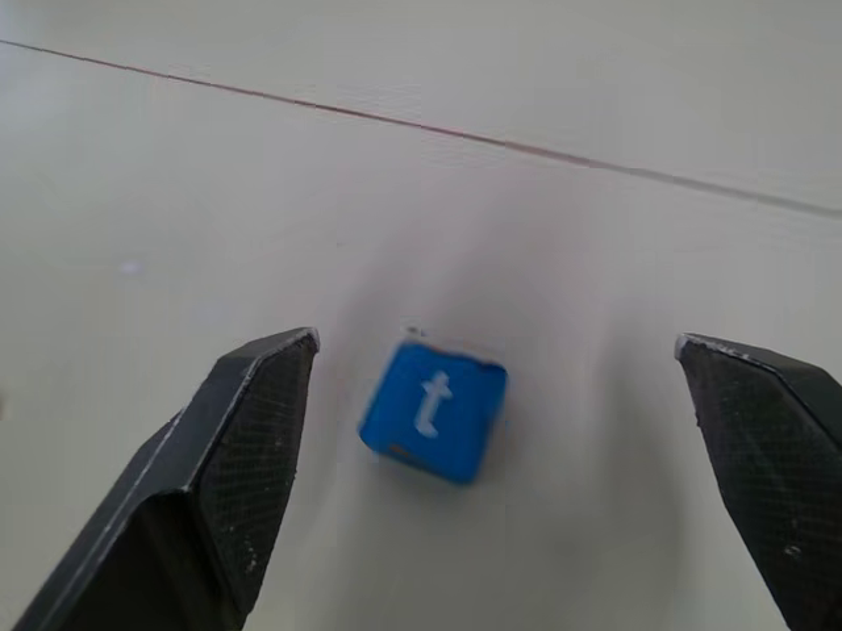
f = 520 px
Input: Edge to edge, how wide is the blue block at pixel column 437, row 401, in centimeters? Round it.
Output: 3 cm
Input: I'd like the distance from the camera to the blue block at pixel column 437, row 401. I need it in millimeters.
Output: 118 mm
